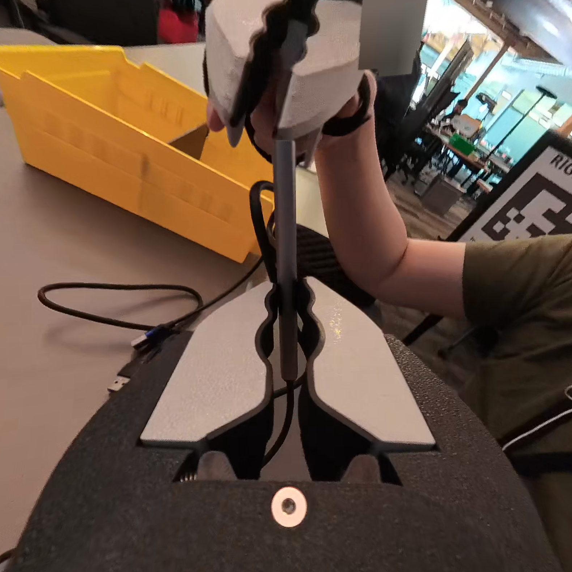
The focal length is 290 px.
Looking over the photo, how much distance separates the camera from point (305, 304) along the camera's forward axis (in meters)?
0.123

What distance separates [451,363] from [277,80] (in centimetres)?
198.3

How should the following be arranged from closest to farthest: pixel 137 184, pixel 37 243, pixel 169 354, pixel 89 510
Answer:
pixel 89 510
pixel 169 354
pixel 37 243
pixel 137 184

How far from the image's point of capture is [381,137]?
1.911 m

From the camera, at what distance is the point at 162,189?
32.6 cm

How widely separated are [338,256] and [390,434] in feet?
1.150

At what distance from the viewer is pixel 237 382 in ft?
0.248

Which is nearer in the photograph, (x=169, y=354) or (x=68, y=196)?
(x=169, y=354)

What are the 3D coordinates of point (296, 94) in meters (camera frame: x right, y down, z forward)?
(0.004, -0.068, 0.108)

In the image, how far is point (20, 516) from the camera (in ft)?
0.499

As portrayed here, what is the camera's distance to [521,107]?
506.9cm

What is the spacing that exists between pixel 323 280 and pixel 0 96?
488mm

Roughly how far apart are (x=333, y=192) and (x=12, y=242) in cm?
30.4

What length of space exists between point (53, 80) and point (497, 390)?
61.6 cm

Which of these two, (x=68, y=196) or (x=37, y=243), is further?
(x=68, y=196)

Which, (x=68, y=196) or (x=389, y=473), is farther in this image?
(x=68, y=196)

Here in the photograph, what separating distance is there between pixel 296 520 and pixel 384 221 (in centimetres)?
34.2

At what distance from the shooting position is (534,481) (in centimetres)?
26.4

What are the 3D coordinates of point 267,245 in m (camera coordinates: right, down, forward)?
(-0.008, -0.018, 0.133)

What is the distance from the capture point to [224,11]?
12.1 cm

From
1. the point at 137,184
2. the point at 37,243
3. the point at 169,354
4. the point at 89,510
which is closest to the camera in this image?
the point at 89,510

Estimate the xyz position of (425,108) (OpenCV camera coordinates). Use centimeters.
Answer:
(78.9, -98.7, 167.4)

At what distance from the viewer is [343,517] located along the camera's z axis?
0.046 metres
